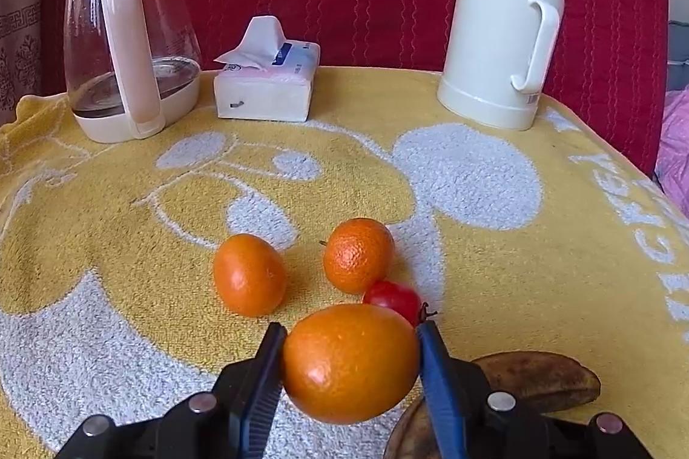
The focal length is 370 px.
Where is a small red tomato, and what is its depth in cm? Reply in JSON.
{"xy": [393, 296], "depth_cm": 17.1}
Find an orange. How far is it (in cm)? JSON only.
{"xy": [350, 359], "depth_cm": 9.6}
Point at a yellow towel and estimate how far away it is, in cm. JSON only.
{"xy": [54, 296], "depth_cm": 16.9}
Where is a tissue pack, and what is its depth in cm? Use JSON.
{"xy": [266, 77], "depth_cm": 31.1}
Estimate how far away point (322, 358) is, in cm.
9.6
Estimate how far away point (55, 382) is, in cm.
13.2
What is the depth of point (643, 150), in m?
0.862
